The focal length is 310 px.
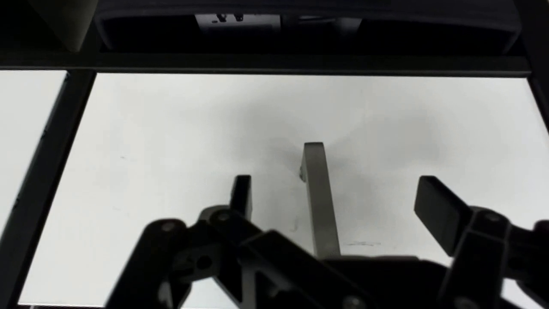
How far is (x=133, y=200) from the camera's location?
202 millimetres

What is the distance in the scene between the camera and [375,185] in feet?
0.669

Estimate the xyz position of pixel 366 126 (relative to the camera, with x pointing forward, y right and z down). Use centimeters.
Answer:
(22.3, 6.4, -2.0)

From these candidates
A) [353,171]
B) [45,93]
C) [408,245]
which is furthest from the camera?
[45,93]

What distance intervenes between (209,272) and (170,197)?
0.320 ft

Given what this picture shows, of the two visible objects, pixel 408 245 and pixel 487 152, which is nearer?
pixel 408 245

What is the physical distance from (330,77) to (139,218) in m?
0.167

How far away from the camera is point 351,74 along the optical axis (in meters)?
0.244

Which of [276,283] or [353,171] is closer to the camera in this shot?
[276,283]

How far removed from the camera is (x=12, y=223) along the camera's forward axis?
195 mm

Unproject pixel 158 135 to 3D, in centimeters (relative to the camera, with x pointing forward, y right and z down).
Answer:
(22.2, -8.3, -1.4)

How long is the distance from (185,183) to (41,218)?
0.090 metres

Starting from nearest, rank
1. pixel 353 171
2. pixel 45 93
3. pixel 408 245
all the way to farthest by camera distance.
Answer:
pixel 408 245, pixel 353 171, pixel 45 93

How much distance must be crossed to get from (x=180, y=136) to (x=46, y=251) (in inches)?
4.14

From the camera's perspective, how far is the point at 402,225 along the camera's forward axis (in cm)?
19.2

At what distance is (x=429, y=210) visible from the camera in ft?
0.488

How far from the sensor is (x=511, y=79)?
0.239m

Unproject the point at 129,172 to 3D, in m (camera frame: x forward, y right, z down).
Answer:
(0.210, -0.098, 0.011)

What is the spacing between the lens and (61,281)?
181 mm

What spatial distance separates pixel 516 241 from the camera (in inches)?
4.36

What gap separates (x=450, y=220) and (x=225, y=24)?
0.201 meters

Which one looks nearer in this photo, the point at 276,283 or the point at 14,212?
the point at 276,283
